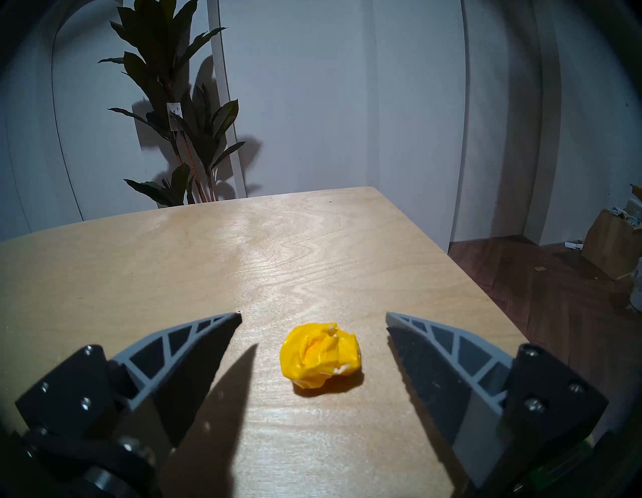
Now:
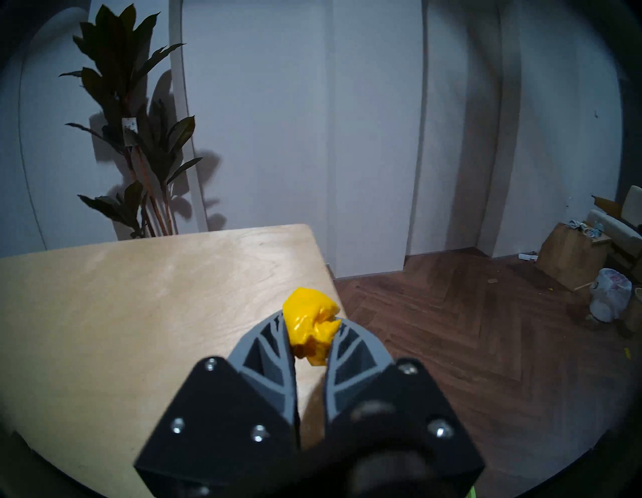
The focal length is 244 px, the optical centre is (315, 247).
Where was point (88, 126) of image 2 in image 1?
[132, 111]
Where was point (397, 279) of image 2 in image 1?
hidden
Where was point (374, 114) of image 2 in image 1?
[418, 93]
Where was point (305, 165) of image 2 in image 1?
[346, 148]
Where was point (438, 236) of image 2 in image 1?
[484, 222]
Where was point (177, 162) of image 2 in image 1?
[221, 146]
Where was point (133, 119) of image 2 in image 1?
[178, 104]
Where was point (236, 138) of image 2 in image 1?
[277, 122]
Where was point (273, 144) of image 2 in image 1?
[314, 128]
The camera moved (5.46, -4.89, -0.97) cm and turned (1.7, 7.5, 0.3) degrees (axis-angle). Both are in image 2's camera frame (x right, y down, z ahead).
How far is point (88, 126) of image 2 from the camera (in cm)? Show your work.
In image 1: (132, 111)
Lens distortion: too large to triangulate
Depth ≈ 106.9 cm
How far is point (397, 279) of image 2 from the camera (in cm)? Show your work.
In image 1: hidden, so can't triangulate
Depth ≈ 158.4 cm
